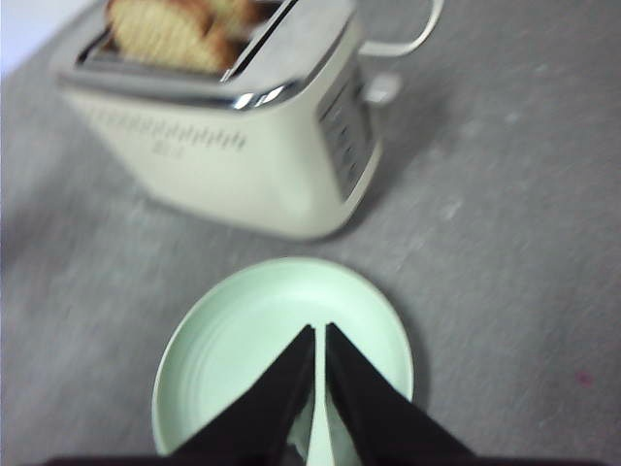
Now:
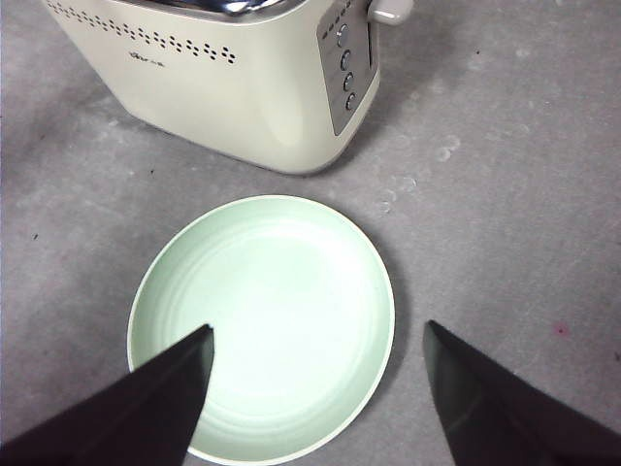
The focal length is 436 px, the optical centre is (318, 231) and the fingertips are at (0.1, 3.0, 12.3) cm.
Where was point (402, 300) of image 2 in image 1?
[419, 355]
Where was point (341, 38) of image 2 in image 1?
[337, 120]
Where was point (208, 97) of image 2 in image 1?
[223, 178]
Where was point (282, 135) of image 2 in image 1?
[293, 206]
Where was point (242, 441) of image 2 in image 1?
out of view
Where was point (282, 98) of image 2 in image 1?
[289, 174]
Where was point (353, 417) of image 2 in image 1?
out of view
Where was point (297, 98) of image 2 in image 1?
[302, 173]
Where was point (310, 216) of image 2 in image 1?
[324, 278]
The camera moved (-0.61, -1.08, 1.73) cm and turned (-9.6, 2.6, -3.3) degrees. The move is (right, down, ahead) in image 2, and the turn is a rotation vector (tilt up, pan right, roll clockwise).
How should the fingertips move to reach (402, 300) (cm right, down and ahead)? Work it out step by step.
In image 1: (419, 355)
Lens distortion: small
Corrected for the turn = (419, 355) rotated by (9.6, -2.6, 3.3) degrees = (390, 283)
Disparity in y = 283 - 300 = -17 px
Pixels from centre = 283 - 231 = 52 px
Depth = (focal length * move down - pixels from centre * move ahead) / disparity = (436 * (-1.08) - 52 * 1.73) / (-17) = (-470.88 - 89.96) / (-17) = -560.84 / (-17) = 33.0 cm
Right of the camera = (x - centre x) * depth / focal length = (402 - 318) * 33.0 / 436 = 6.4 cm
Down from the camera = (y - centre y) * depth / focal length = (300 - 231) * 33.0 / 436 = 5.2 cm
From the fingertips = (right, down, depth) - fingertips = (6.4, 5.2, 33.0) - (0.1, 3.0, 12.3) = (6.3, 2.2, 20.7) cm
Is that point where the fingertips would close? no
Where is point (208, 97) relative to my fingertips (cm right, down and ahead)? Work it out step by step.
In image 1: (223, 178)
Lens distortion: small
Corrected for the turn = (223, 178) rotated by (9.6, -2.6, 3.3) degrees = (204, 94)
Disparity in x = 204 - 208 = -4 px, too small to triangulate
Depth ≈ 32.7 cm
Right of the camera = (x - centre x) * depth / focal length = (208 - 318) * 32.7 / 436 = -8.3 cm
Down from the camera = (y - centre y) * depth / focal length = (97 - 231) * 32.7 / 436 = -10.1 cm
From the fingertips = (right, down, depth) - fingertips = (-8.3, -10.1, 32.7) - (0.1, 3.0, 12.3) = (-8.4, -13.1, 20.4) cm
Is that point where the fingertips would close? no
